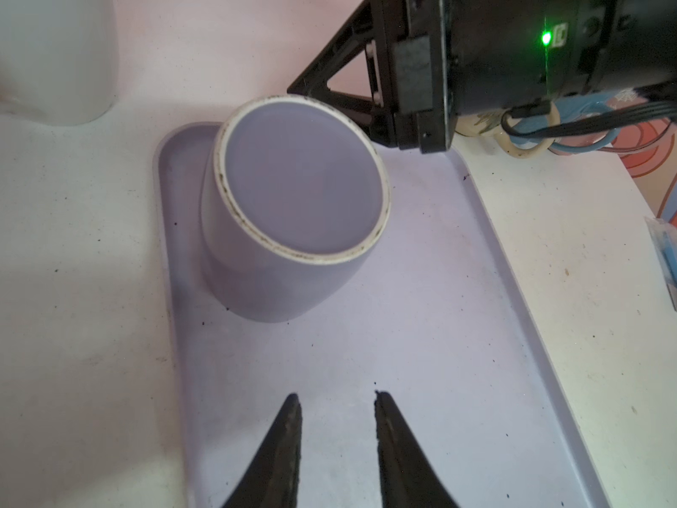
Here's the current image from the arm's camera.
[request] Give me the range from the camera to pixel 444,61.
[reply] Around 114 millimeters
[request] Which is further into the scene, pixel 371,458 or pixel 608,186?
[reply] Pixel 608,186
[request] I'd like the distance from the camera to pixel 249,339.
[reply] Around 166 millimeters
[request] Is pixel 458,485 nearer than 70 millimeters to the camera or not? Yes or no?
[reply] No
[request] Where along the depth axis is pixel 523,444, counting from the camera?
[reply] Around 216 millimeters
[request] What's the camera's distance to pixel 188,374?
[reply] Around 149 millimeters
